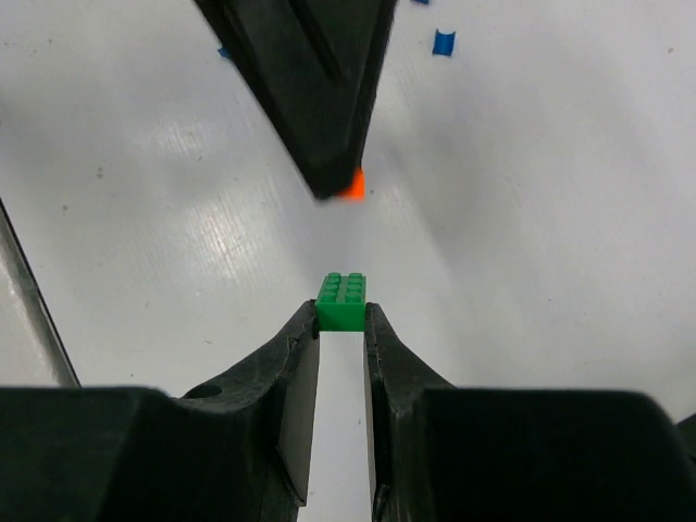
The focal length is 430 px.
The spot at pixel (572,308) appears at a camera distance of 0.342 m.
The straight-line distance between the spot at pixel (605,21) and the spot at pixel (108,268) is 0.453 m.
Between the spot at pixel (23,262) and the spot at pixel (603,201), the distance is 0.475 m.
